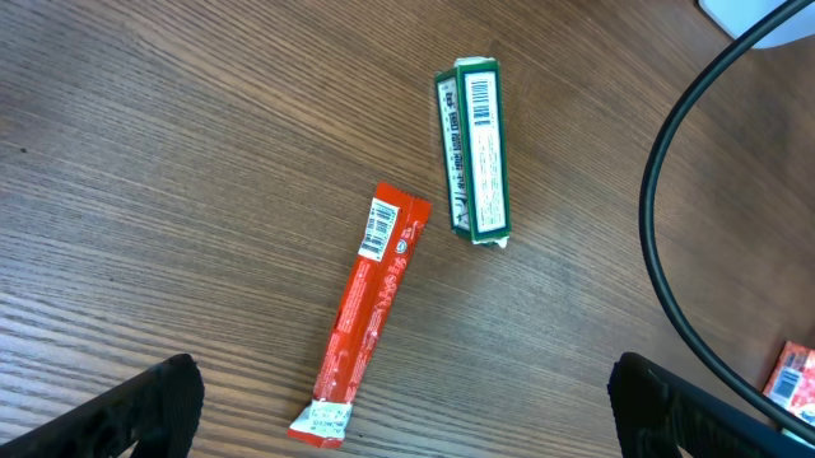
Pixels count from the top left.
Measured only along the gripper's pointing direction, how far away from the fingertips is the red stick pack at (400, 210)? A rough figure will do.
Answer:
About 15 cm
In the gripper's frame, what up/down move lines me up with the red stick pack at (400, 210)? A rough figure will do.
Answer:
Down 2 cm
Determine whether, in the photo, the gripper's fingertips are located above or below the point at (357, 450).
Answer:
Above
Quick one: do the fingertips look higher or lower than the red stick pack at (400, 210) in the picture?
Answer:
Lower
